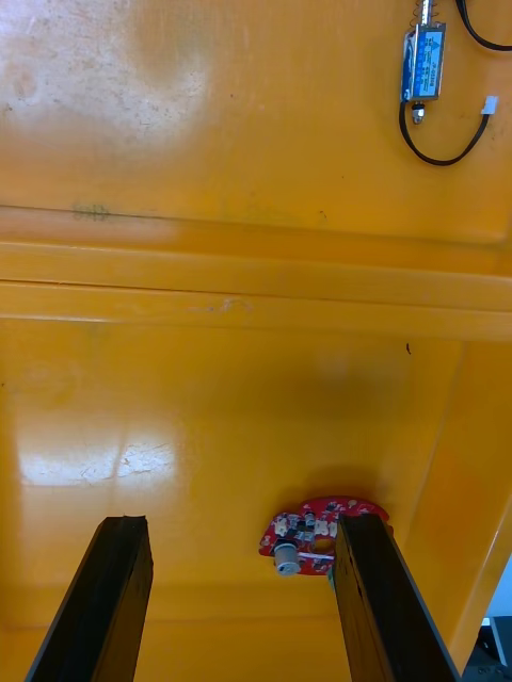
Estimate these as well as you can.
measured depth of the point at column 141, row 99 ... 19.6 cm
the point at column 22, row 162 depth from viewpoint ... 20.2 cm
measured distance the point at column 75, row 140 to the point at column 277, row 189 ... 10.2 cm
